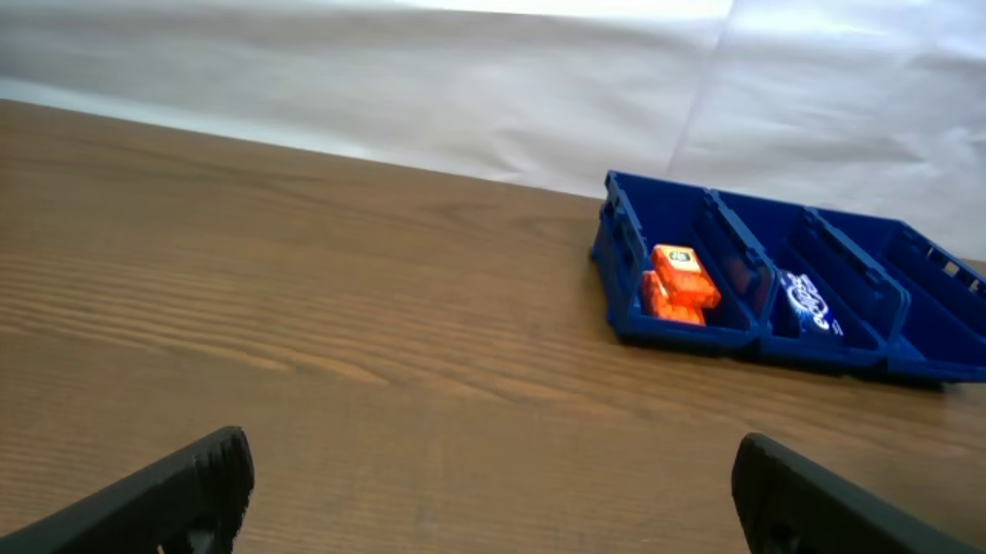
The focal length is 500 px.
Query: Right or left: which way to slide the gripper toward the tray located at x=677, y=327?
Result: Right for the tray located at x=677, y=327.
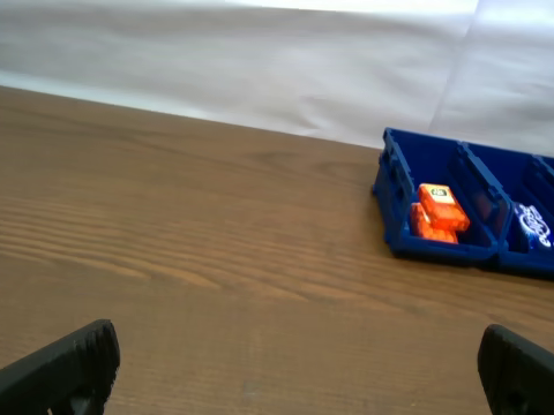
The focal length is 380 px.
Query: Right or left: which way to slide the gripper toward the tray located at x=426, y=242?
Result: Right for the tray located at x=426, y=242.
